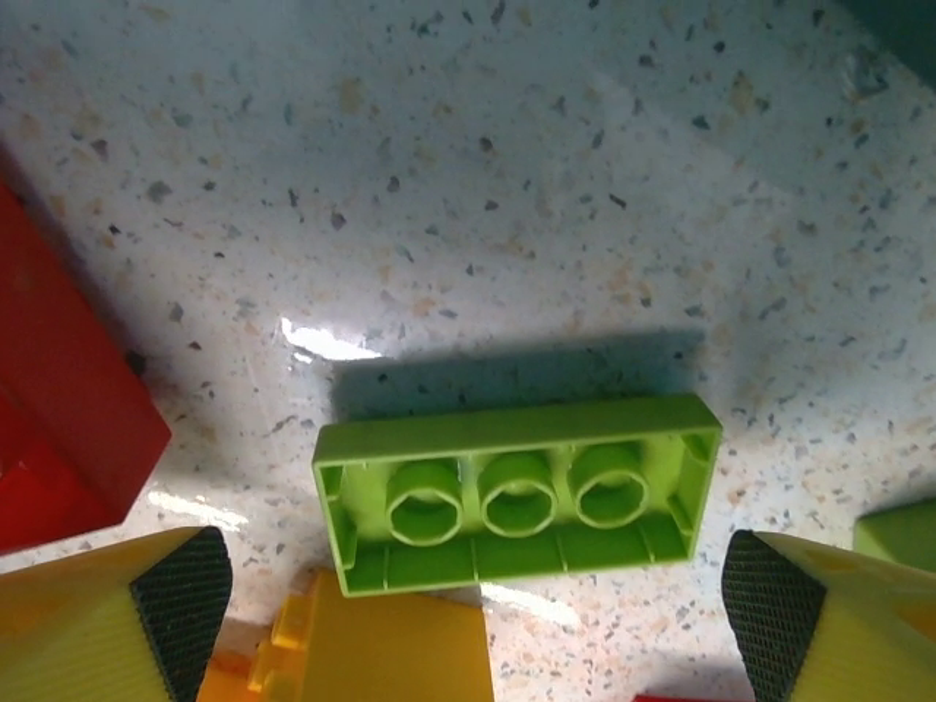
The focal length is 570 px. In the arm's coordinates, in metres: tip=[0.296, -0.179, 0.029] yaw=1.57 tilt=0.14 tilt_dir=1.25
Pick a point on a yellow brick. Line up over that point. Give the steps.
Yellow brick: pixel (388, 644)
Spot straight below the gripper: (471, 531)
Offset right in the image ≈ -0.017 m
Offset up in the image ≈ -0.027 m
Image right, in the arm's axes = (cos(yaw), sin(yaw)) = (cos(1.57), sin(1.57)) = (0.001, 1.000)
Image up, in the arm's axes = (-sin(yaw), cos(yaw)) = (-1.000, 0.001)
Move = offset right * image right + offset up * image up = -0.017 * (0.001, 1.000) + (-0.027) * (-1.000, 0.001) = (0.027, -0.017) m
Goal = tip + move = (0.296, -0.179) + (0.027, -0.017) = (0.323, -0.196) m
Distance to move = sqrt(0.027^2 + (-0.017)^2) = 0.032 m
Lined up already (within 0.02 m)? 0.032 >= 0.02, so no
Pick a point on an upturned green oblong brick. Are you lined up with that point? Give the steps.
Upturned green oblong brick: pixel (519, 505)
Spot straight below the gripper: (471, 531)
Offset right in the image ≈ 0.009 m
Offset up in the image ≈ 0.002 m
Image right, in the arm's axes = (cos(yaw), sin(yaw)) = (cos(1.57), sin(1.57)) = (0.001, 1.000)
Image up, in the arm's axes = (-sin(yaw), cos(yaw)) = (-1.000, 0.001)
Move = offset right * image right + offset up * image up = 0.009 * (0.001, 1.000) + 0.002 * (-1.000, 0.001) = (-0.002, 0.009) m
Goal = tip + move = (0.296, -0.179) + (-0.002, 0.009) = (0.294, -0.170) m
Distance to move = sqrt((-0.002)^2 + 0.009^2) = 0.009 m
Lined up (within 0.02 m)? 0.009 < 0.02, so yes
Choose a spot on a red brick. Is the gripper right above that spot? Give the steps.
Red brick: pixel (59, 424)
Spot straight below the gripper: (471, 531)
Offset right in the image ≈ -0.052 m
Offset up in the image ≈ 0.034 m
Image right, in the arm's axes = (cos(yaw), sin(yaw)) = (cos(1.57), sin(1.57)) = (0.001, 1.000)
Image up, in the arm's axes = (-sin(yaw), cos(yaw)) = (-1.000, 0.001)
Move = offset right * image right + offset up * image up = -0.052 * (0.001, 1.000) + 0.034 * (-1.000, 0.001) = (-0.034, -0.052) m
Goal = tip + move = (0.296, -0.179) + (-0.034, -0.052) = (0.262, -0.231) m
Distance to move = sqrt((-0.034)^2 + (-0.052)^2) = 0.062 m
Lined up (within 0.02 m)? 0.062 >= 0.02, so no
